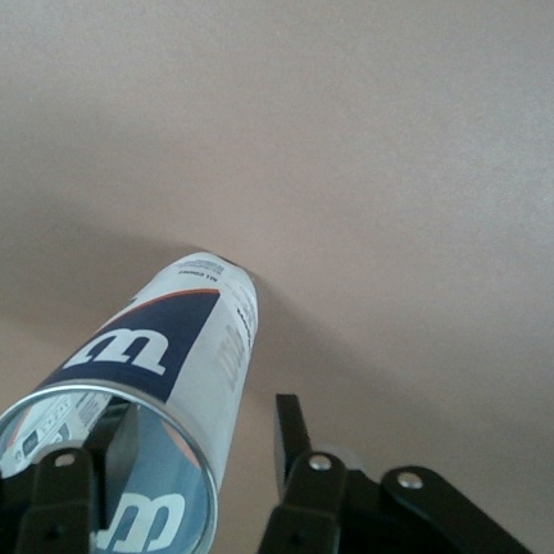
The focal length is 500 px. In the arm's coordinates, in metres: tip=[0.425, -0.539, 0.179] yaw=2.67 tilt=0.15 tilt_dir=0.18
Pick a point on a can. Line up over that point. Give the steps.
Can: pixel (173, 354)
Where the gripper would land: (204, 439)
Gap right in the picture ≈ -0.015 m
Gap up in the picture ≈ 0.020 m
Picture right, in the arm's axes = (cos(yaw), sin(yaw)) = (cos(2.67), sin(2.67)) = (-0.891, 0.454)
Picture up, in the arm's axes = (-sin(yaw), cos(yaw)) = (-0.454, -0.891)
Move = gap right × picture right + gap up × picture up = -0.015 × (-0.891, 0.454) + 0.020 × (-0.454, -0.891) = (0.004, -0.025) m
Goal = tip + move = (0.425, -0.539) + (0.004, -0.025) = (0.429, -0.564) m
Length of the move = √(0.004² + (-0.025)²) = 0.025 m
Lined up before the move (within 0.02 m)? 0.025 ≥ 0.02, so no
